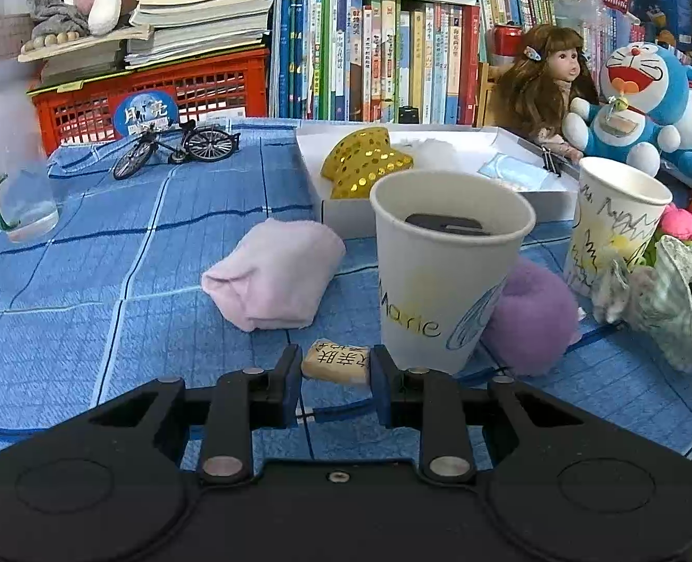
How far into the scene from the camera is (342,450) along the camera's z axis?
16.3 centimetres

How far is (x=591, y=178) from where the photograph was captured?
21.4 centimetres

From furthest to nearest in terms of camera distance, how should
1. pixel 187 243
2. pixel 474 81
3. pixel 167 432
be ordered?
pixel 474 81, pixel 187 243, pixel 167 432

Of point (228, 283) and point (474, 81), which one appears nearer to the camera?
point (228, 283)

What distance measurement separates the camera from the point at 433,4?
1.727 ft

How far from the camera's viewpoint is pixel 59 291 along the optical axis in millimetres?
238

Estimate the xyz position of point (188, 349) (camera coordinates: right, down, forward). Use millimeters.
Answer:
(-89, 40, 206)

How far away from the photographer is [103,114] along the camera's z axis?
1.523ft

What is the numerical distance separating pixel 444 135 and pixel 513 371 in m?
0.394

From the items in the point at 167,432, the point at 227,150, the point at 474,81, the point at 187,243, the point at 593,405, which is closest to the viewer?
the point at 167,432

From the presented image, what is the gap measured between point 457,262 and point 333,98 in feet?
1.728

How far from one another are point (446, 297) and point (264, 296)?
10.0 cm

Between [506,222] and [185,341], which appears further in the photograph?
[185,341]

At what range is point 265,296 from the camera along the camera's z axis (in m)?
0.210

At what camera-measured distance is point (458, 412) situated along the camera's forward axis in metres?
0.080

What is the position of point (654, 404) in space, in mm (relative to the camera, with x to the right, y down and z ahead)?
(186, 77, 170)

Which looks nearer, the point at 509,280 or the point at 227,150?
the point at 509,280

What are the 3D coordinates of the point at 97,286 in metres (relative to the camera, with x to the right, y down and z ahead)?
(-0.183, 0.006, 0.246)

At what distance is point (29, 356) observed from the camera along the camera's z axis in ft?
0.604

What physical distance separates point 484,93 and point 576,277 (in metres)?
0.486

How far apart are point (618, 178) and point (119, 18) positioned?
24.32 inches

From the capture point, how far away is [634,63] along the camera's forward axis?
1.314 ft

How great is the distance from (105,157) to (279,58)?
30.0 centimetres
